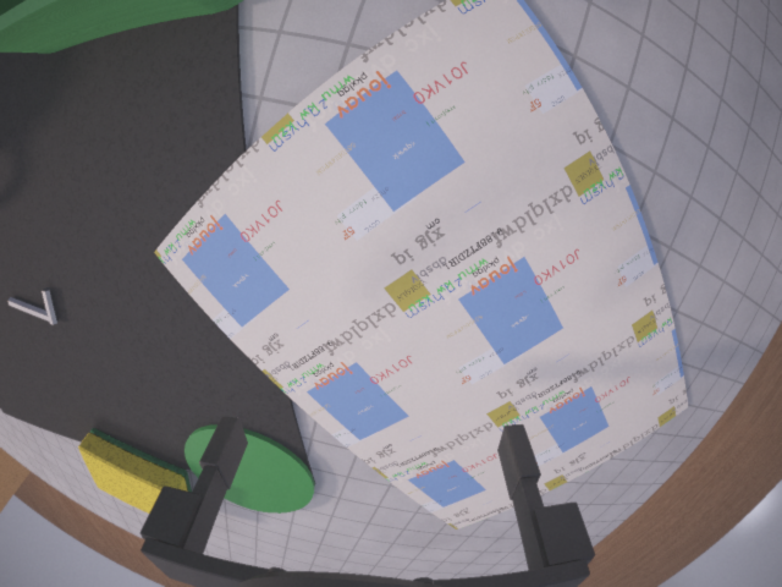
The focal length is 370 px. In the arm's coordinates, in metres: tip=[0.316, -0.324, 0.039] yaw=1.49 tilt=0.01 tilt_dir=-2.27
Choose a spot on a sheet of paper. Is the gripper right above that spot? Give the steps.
Sheet of paper: at (444, 263)
Where the gripper would land: (377, 363)
Offset right in the image ~ 0.030 m
Offset up in the image ~ 0.055 m
Image right, in the arm's axes = (cos(yaw), sin(yaw)) = (cos(1.49), sin(1.49)) = (0.081, 0.997)
Image up, in the arm's axes = (-sin(yaw), cos(yaw)) = (-0.997, 0.081)
Move = offset right * image right + offset up * image up = 0.030 * (0.081, 0.997) + 0.055 * (-0.997, 0.081) = (-0.052, 0.034) m
Goal = tip + move = (0.316, -0.324) + (-0.052, 0.034) = (0.264, -0.290) m
Distance to move = sqrt((-0.052)**2 + 0.034**2) = 0.062 m
Lined up (within 0.02 m)? 0.062 >= 0.02, so no
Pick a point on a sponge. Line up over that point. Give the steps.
Sponge: at (128, 471)
Where the gripper would land: (377, 363)
Offset right in the image ~ -0.199 m
Offset up in the image ~ -0.108 m
Image right, in the arm's axes = (cos(yaw), sin(yaw)) = (cos(1.49), sin(1.49)) = (0.081, 0.997)
Image up, in the arm's axes = (-sin(yaw), cos(yaw)) = (-0.997, 0.081)
Move = offset right * image right + offset up * image up = -0.199 * (0.081, 0.997) + (-0.108) * (-0.997, 0.081) = (0.092, -0.207) m
Goal = tip + move = (0.316, -0.324) + (0.092, -0.207) = (0.408, -0.531) m
Distance to move = sqrt(0.092**2 + (-0.207)**2) = 0.227 m
Already lined up (within 0.02 m)? 0.227 >= 0.02, so no
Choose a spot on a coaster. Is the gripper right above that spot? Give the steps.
Coaster: at (259, 473)
Where the gripper would land: (377, 363)
Offset right in the image ~ -0.085 m
Offset up in the image ~ -0.101 m
Image right, in the arm's axes = (cos(yaw), sin(yaw)) = (cos(1.49), sin(1.49)) = (0.081, 0.997)
Image up, in the arm's axes = (-sin(yaw), cos(yaw)) = (-0.997, 0.081)
Move = offset right * image right + offset up * image up = -0.085 * (0.081, 0.997) + (-0.101) * (-0.997, 0.081) = (0.094, -0.093) m
Goal = tip + move = (0.316, -0.324) + (0.094, -0.093) = (0.410, -0.417) m
Distance to move = sqrt(0.094**2 + (-0.093)**2) = 0.132 m
Lined up (within 0.02 m)? 0.132 >= 0.02, so no
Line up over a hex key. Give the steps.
Hex key: at (37, 310)
Where the gripper would land: (377, 363)
Offset right in the image ~ -0.250 m
Offset up in the image ~ 0.023 m
Image right, in the arm's axes = (cos(yaw), sin(yaw)) = (cos(1.49), sin(1.49)) = (0.081, 0.997)
Image up, in the arm's axes = (-sin(yaw), cos(yaw)) = (-0.997, 0.081)
Move = offset right * image right + offset up * image up = -0.250 * (0.081, 0.997) + 0.023 * (-0.997, 0.081) = (-0.043, -0.247) m
Goal = tip + move = (0.316, -0.324) + (-0.043, -0.247) = (0.273, -0.571) m
Distance to move = sqrt((-0.043)**2 + (-0.247)**2) = 0.251 m
Already lined up (within 0.02 m)? 0.251 >= 0.02, so no
